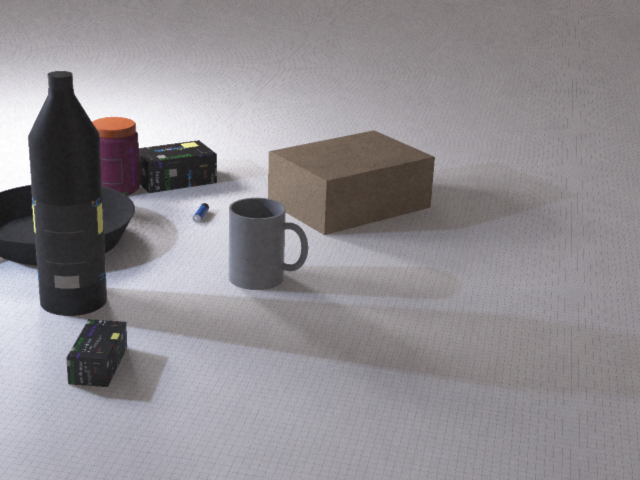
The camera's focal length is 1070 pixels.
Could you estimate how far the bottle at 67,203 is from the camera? It's 1.33 metres away.
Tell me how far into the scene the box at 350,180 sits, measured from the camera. 1.65 metres.
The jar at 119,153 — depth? Somewhere near 1.74 metres.
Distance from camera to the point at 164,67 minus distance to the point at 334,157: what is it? The point at 164,67 is 0.80 metres farther back.
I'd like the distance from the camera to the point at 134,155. It's about 1.76 metres away.
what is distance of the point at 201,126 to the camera Estimated at 2.13 metres.
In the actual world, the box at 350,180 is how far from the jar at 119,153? Around 0.39 metres, point to point.
